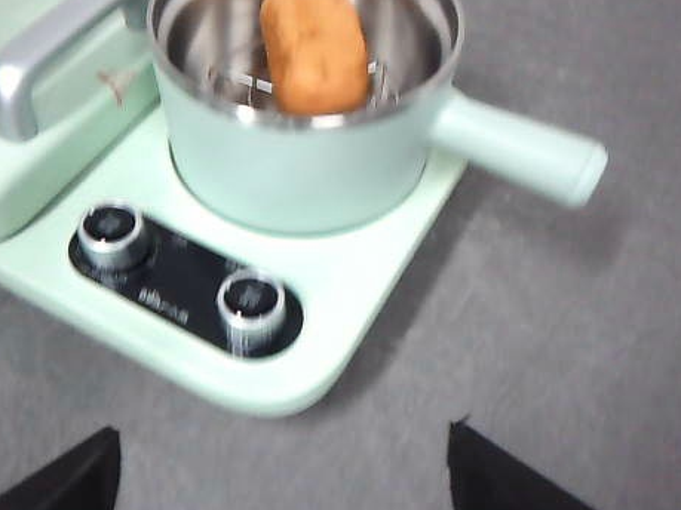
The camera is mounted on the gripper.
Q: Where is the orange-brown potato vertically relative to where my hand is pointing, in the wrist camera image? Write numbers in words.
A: up by seven centimetres
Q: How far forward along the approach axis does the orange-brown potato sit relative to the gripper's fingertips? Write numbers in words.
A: twenty-five centimetres
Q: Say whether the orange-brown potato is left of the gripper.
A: no
